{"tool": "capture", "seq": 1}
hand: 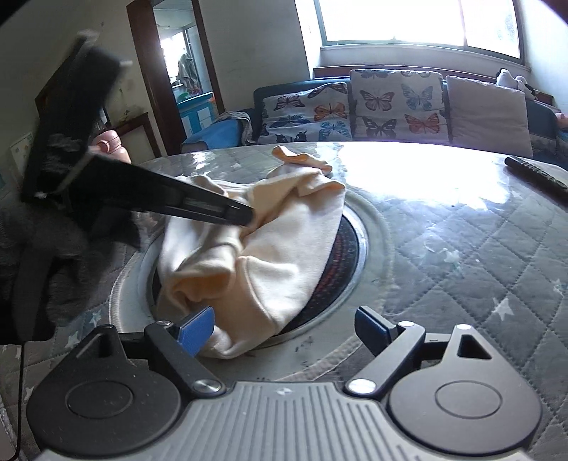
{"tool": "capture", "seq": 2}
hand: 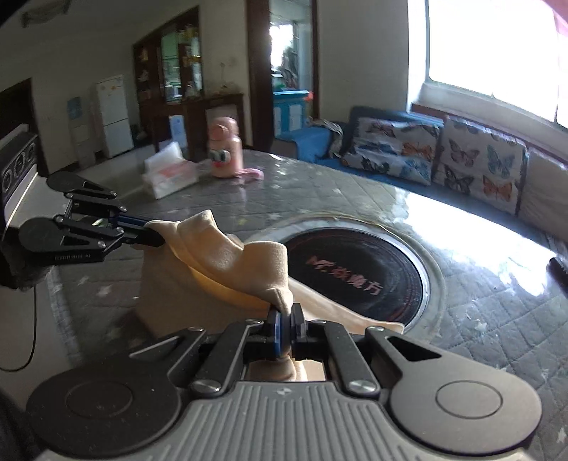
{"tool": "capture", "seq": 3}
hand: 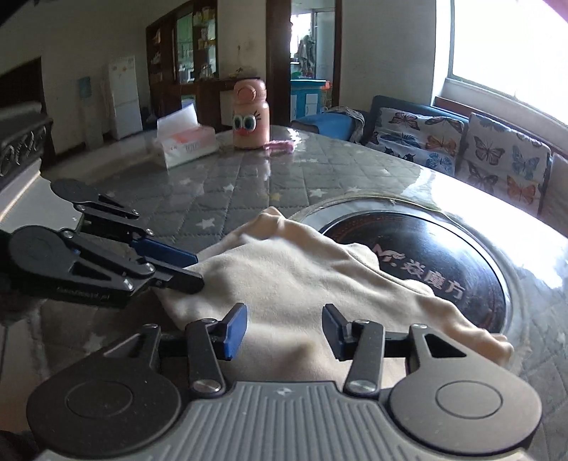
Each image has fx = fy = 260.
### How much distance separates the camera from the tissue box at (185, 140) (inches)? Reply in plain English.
The image puts the tissue box at (185, 140) at a depth of 18 inches.

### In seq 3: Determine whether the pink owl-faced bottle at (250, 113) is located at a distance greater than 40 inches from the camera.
no

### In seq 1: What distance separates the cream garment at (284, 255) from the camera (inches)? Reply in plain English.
In camera coordinates, the cream garment at (284, 255) has a depth of 10 inches.

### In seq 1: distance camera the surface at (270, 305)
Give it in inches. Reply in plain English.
Along the camera's viewing axis, the surface at (270, 305) is 8 inches out.

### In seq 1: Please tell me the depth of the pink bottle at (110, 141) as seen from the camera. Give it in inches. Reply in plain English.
Judging by eye, the pink bottle at (110, 141) is 18 inches from the camera.

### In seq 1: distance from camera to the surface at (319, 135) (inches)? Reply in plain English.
The estimated depth of the surface at (319, 135) from the camera is 58 inches.

